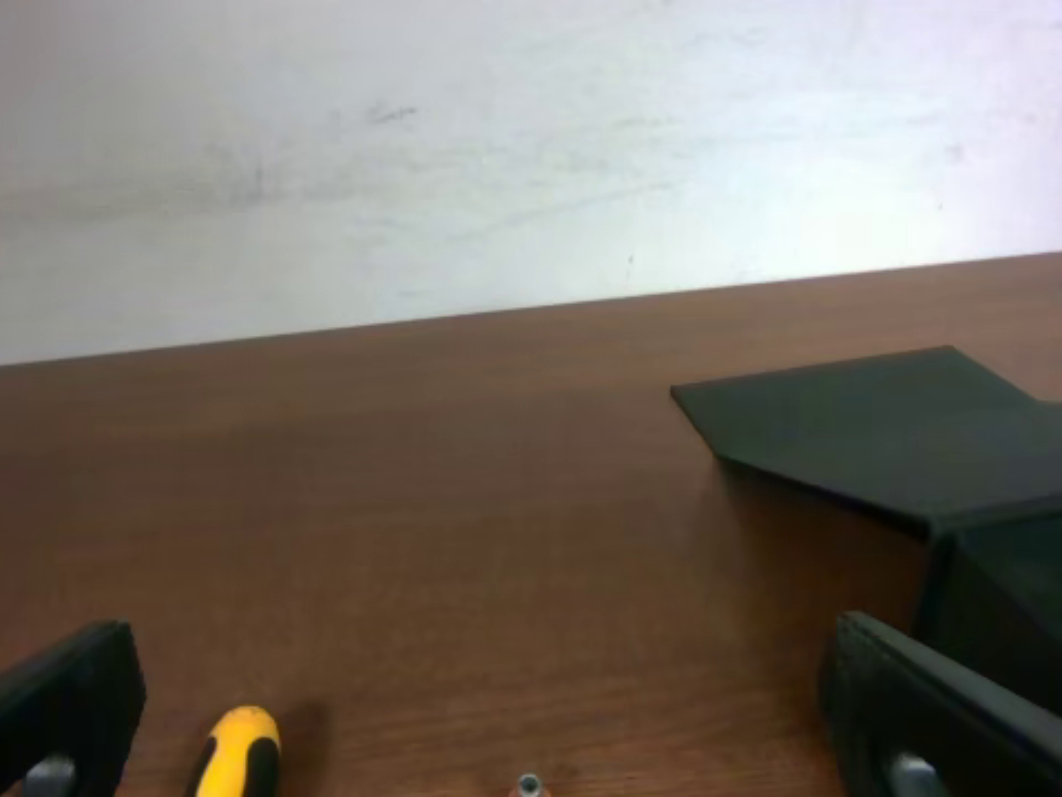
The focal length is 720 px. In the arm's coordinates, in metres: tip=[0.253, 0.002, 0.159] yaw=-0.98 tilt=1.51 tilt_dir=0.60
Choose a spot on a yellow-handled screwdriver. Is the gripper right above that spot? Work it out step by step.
Yellow-handled screwdriver: at (248, 733)
Spot straight below the gripper: below the image
Error right in the image ≈ -0.095 m
Error up in the image ≈ 0.094 m
Image right, in the arm's axes = (cos(yaw), sin(yaw)) = (cos(-0.98), sin(-0.98)) = (0.557, -0.830)
Image up, in the arm's axes = (-sin(yaw), cos(yaw)) = (0.830, 0.557)
Move = error right * image right + error up * image up = -0.095 * (0.557, -0.830) + 0.094 * (0.830, 0.557) = (0.025, 0.131) m
Goal = tip + move = (0.253, 0.002) + (0.025, 0.131) = (0.278, 0.133) m
Distance to move = sqrt(0.025^2 + 0.131^2) = 0.133 m
Lined up (within 0.02 m)? 0.133 >= 0.02, so no
